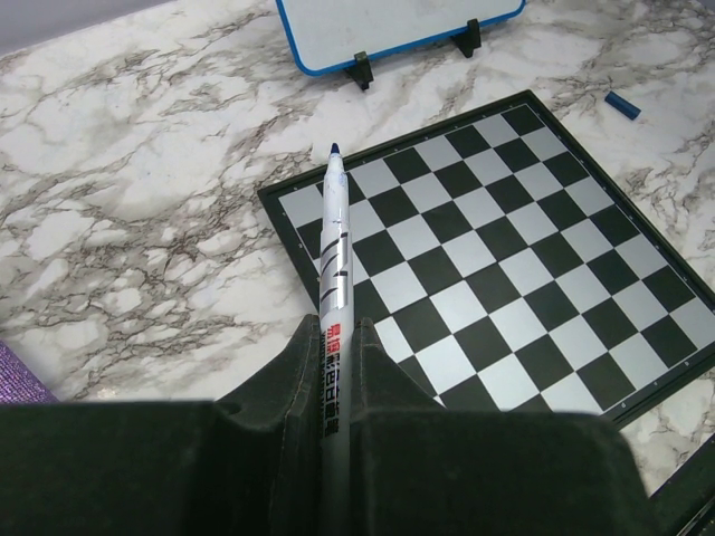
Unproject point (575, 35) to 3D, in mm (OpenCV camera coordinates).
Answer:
(275, -305, 553)

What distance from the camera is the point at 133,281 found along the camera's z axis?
375 mm

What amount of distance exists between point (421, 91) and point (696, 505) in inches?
17.93

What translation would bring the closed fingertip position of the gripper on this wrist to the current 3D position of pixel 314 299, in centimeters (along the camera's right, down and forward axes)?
(-3.1, 0.3, 20.6)

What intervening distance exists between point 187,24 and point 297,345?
55.2 centimetres

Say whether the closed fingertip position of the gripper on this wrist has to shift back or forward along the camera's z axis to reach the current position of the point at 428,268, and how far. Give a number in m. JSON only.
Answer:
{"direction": "forward", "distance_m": 0.224}

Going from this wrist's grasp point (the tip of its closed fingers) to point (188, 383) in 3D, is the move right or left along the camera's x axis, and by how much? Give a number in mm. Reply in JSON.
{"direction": "left", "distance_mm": 129}

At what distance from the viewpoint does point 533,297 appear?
36.7 centimetres

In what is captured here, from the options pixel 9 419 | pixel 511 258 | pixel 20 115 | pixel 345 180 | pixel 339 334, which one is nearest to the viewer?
pixel 9 419

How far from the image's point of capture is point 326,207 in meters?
0.139

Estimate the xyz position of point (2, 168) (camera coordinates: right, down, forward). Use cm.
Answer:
(-34.4, -10.1, 41.6)

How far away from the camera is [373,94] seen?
0.486 m

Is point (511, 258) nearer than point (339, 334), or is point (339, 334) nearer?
point (339, 334)

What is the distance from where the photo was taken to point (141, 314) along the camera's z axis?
0.363 metres

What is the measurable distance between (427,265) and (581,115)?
28.5cm

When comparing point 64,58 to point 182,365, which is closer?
point 182,365

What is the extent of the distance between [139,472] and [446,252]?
362mm

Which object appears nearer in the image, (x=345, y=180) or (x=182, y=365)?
(x=345, y=180)

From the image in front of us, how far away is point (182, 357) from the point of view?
0.350 meters

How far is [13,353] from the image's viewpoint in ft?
1.062

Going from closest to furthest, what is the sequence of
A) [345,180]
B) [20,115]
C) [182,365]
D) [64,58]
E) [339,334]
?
1. [339,334]
2. [345,180]
3. [182,365]
4. [20,115]
5. [64,58]

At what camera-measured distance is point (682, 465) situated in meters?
0.338

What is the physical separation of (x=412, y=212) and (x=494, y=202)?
3.10 inches

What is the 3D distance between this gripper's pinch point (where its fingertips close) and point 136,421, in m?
0.116

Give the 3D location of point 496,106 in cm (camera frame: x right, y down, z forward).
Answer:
(14.4, -17.7, 46.1)

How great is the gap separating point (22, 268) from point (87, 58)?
0.860ft

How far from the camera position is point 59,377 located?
1.106 feet
